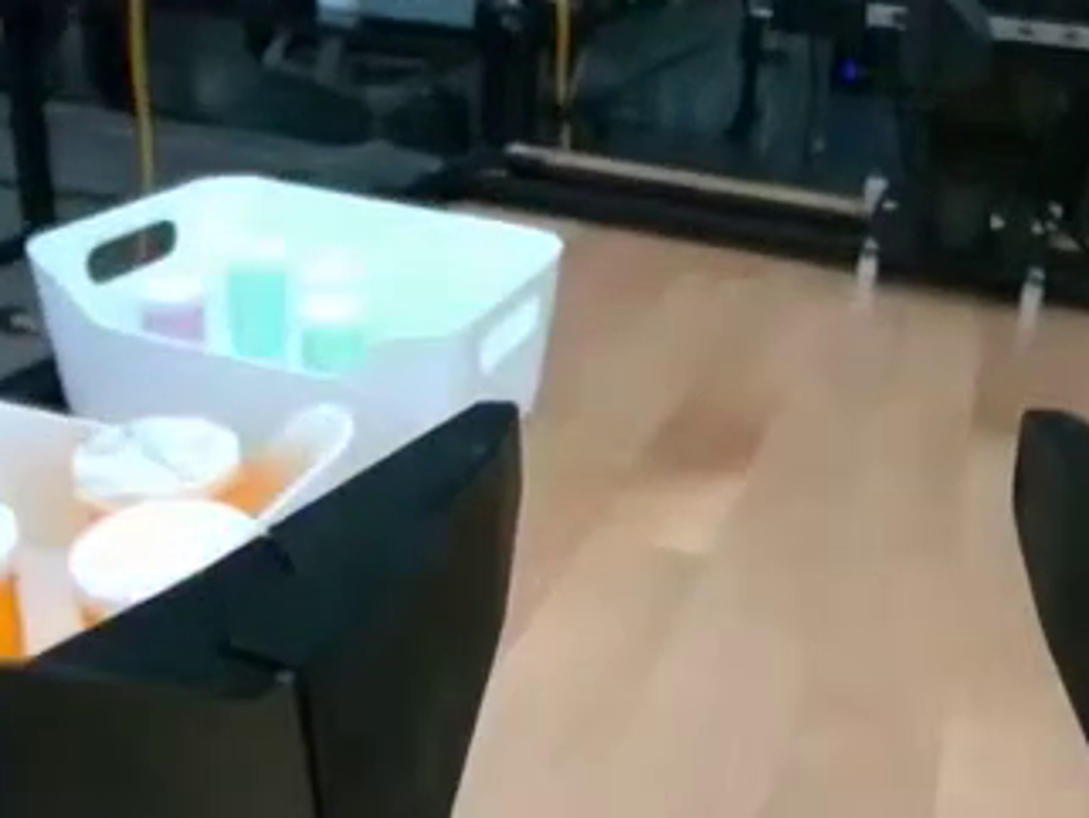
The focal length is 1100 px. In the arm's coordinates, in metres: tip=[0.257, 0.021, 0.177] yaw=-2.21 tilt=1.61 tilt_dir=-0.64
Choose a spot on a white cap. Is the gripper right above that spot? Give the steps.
White cap: pixel (157, 544)
Where the gripper would land: below the picture
Offset right in the picture ~ -0.132 m
Offset up in the picture ~ 0.151 m
Picture right, in the arm's axes = (cos(yaw), sin(yaw)) = (cos(-2.21), sin(-2.21)) = (-0.597, -0.803)
Picture up, in the arm's axes = (-sin(yaw), cos(yaw)) = (0.803, -0.597)
Move = offset right * picture right + offset up * picture up = -0.132 * (-0.597, -0.803) + 0.151 * (0.803, -0.597) = (0.200, 0.016) m
New position = tip + move = (0.257, 0.021) + (0.200, 0.016) = (0.457, 0.037) m
Distance to move = sqrt(0.200**2 + 0.016**2) = 0.201 m
Lined up (within 0.02 m)? 0.201 >= 0.02, so no
